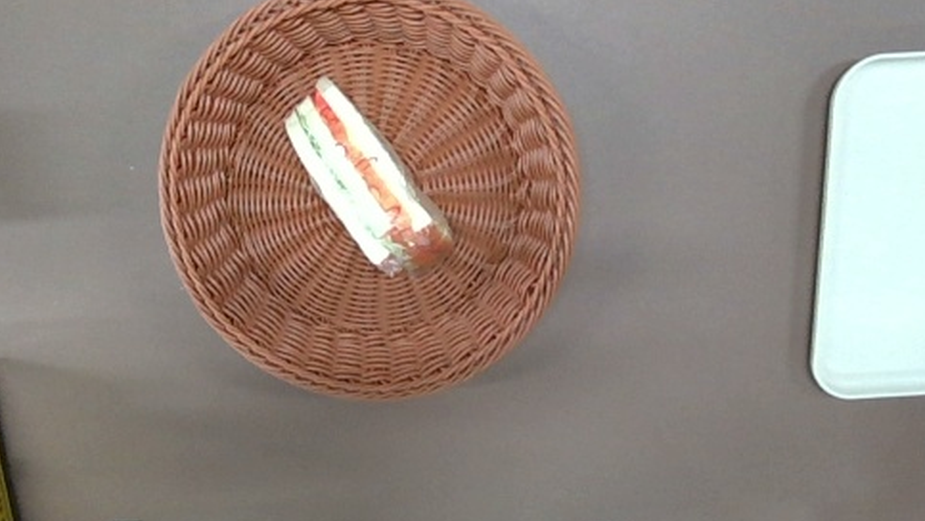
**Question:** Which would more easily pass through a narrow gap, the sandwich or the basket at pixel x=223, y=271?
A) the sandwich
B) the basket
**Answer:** A) the sandwich

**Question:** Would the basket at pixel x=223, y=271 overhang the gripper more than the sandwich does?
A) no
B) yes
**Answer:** B) yes

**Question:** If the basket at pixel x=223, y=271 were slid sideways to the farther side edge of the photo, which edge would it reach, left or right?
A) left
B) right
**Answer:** B) right

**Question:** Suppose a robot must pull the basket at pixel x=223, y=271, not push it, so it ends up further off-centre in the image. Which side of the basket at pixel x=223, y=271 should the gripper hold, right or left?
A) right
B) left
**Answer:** B) left

